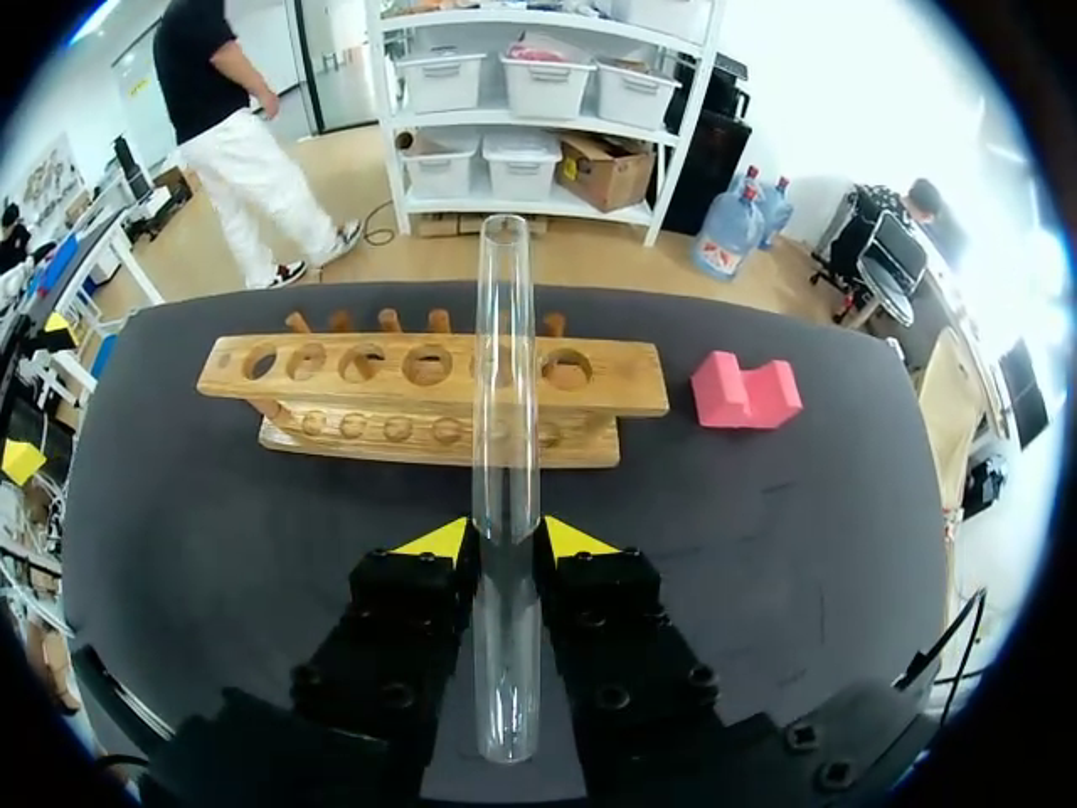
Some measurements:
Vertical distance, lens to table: 21.0 cm.
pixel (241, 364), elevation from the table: 8.2 cm.
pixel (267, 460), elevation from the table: 0.0 cm.
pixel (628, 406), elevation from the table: 8.5 cm.
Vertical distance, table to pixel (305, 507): 0.0 cm.
